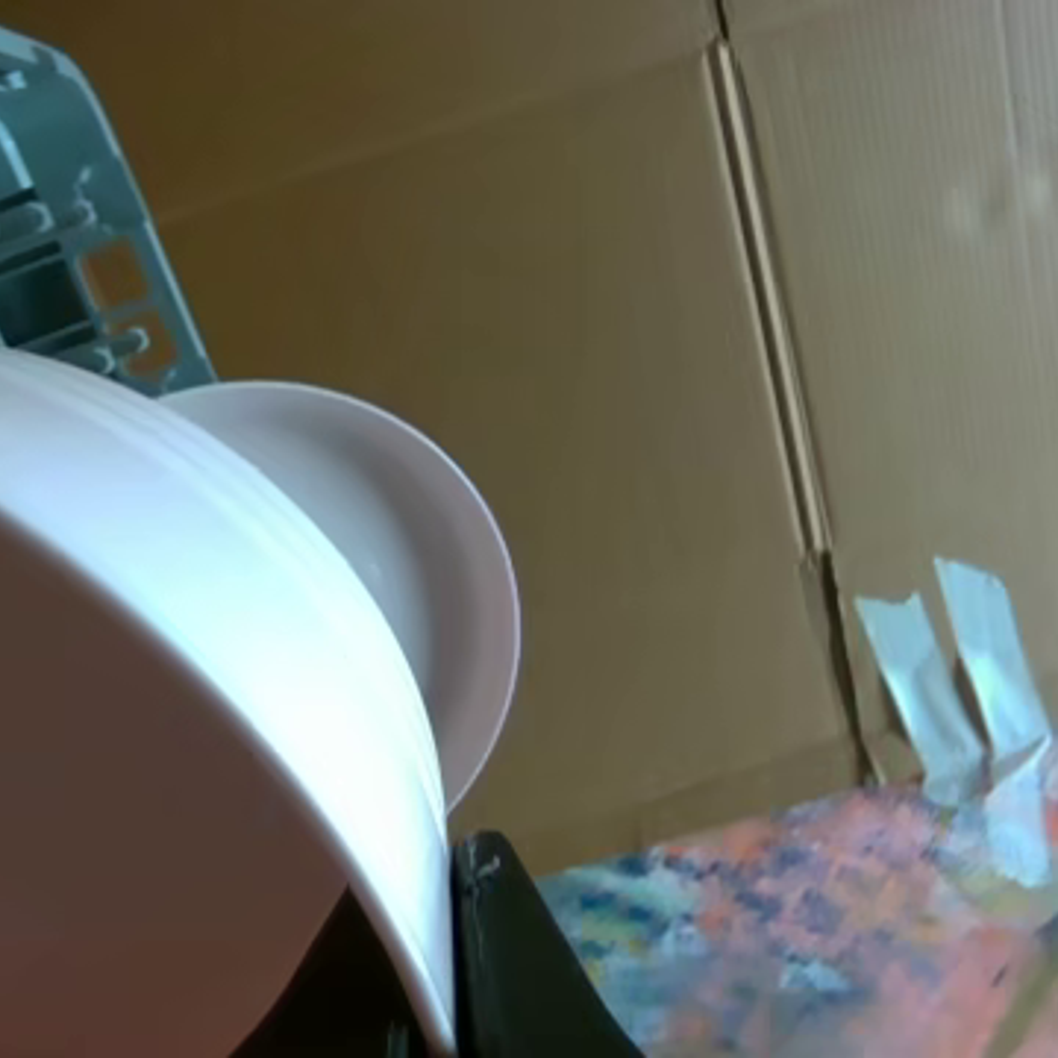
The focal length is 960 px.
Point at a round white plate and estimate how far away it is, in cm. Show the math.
Pixel: (377, 486)
Endpoints: (273, 382), (507, 710)
Apparent size = sqrt((507 - 273)^2 + (710 - 382)^2) = 403 px
True size ≈ 13.8 cm
Distance = focal length * true size / apparent size = 960 * 13.8 / 403 = 32.9 cm
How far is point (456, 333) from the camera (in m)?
0.668
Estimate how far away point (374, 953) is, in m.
0.066
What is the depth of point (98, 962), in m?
0.123
